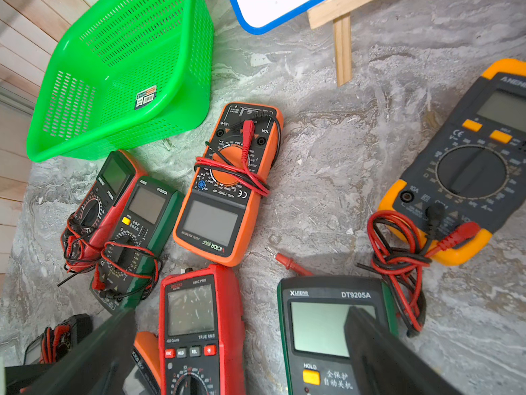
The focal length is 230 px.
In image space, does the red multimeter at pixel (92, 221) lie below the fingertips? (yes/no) No.
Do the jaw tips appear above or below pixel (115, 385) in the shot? The jaw tips appear above pixel (115, 385) in the shot.
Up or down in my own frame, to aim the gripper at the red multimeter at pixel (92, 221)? The gripper should go down.
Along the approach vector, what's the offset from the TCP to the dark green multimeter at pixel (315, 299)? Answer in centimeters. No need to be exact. Approximately 7 centimeters.
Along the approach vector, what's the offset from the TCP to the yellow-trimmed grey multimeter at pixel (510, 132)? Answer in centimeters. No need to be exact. Approximately 10 centimeters.
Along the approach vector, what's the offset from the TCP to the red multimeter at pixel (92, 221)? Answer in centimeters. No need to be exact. Approximately 24 centimeters.
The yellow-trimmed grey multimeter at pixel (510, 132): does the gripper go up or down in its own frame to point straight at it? It's up.
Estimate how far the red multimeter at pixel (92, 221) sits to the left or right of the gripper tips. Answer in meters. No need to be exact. Just about 0.24 meters left.
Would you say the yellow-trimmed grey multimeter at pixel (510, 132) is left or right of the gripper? Right.
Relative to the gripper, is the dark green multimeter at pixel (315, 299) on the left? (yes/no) no
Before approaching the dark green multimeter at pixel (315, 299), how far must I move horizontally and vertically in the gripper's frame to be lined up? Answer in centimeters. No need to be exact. Shift 6 centimeters right and 7 centimeters down.
